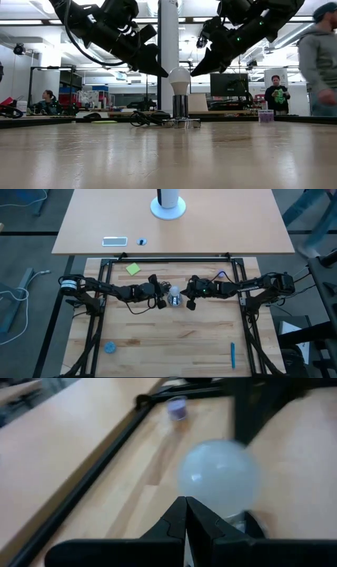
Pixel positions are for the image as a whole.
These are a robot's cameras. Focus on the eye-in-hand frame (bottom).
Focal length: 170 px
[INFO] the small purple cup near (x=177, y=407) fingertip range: 37.3 centimeters
